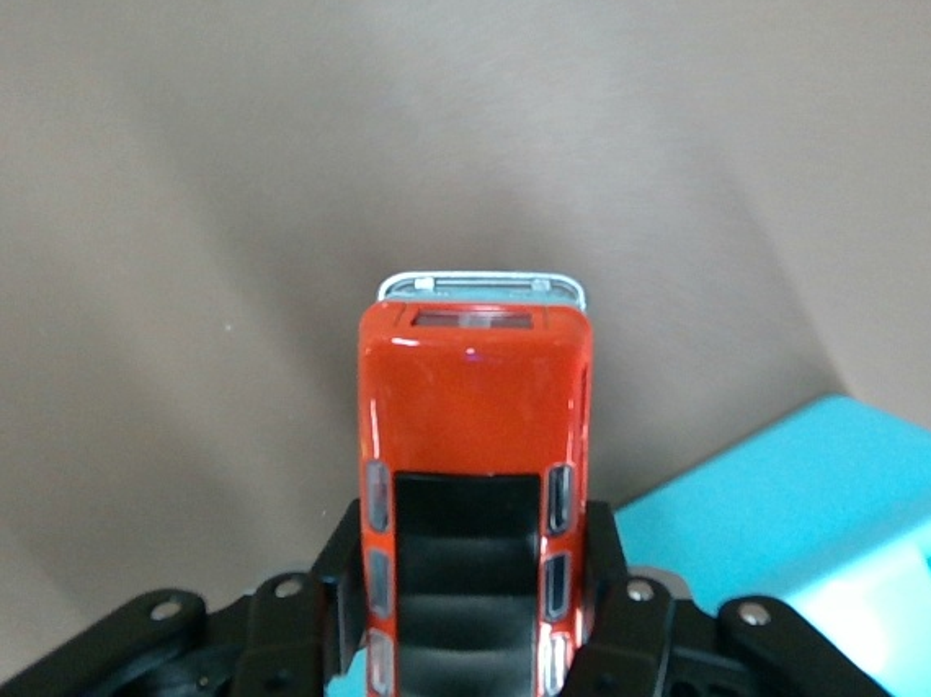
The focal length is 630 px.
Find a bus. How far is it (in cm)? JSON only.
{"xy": [474, 358], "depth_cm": 12.3}
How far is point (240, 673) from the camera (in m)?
0.089
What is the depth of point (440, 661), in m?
0.131
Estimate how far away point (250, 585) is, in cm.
26.2
